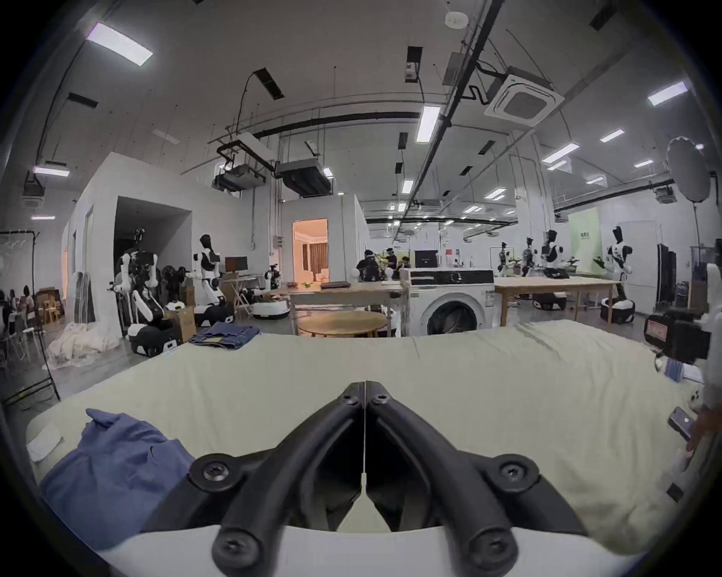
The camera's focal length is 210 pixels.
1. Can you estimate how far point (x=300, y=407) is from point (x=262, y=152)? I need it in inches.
Around 190.2 in.
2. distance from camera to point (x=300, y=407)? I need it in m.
That's 0.413 m.
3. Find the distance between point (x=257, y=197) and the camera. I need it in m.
Roughly 5.470 m.
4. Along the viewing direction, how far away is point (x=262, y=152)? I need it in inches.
Roughly 140.2 in from the viewpoint.
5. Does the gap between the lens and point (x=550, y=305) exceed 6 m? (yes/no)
No.
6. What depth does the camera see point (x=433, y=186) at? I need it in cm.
Somewhere near 811.1 cm.
